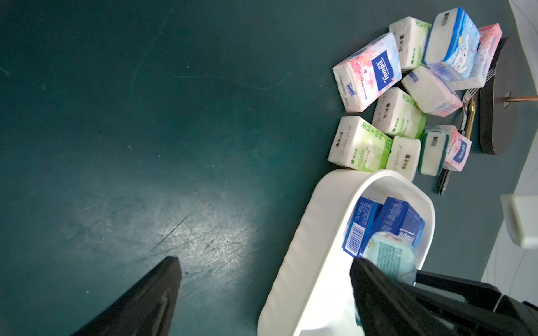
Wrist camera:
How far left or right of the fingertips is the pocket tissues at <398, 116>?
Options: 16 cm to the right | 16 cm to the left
16 cm to the right
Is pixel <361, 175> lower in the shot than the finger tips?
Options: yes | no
no
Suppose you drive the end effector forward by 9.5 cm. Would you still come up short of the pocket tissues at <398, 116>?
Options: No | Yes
Yes
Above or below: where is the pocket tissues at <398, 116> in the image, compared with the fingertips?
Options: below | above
above
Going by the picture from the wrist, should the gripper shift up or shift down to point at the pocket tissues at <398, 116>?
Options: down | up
up
